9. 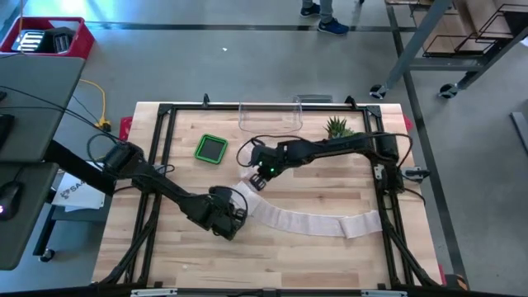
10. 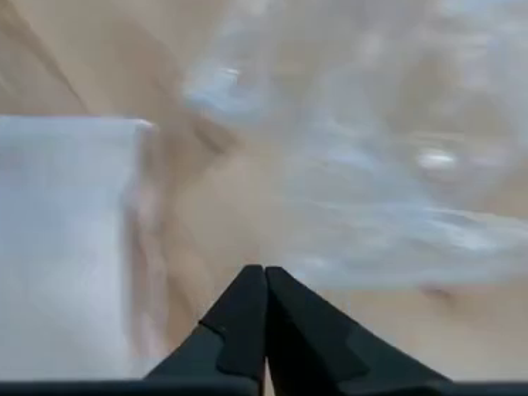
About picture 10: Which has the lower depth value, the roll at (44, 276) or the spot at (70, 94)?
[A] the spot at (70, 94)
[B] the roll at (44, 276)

B

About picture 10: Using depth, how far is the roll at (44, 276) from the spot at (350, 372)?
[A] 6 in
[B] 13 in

A

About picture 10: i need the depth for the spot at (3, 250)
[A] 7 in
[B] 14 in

A

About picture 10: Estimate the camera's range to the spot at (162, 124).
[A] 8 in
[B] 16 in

A

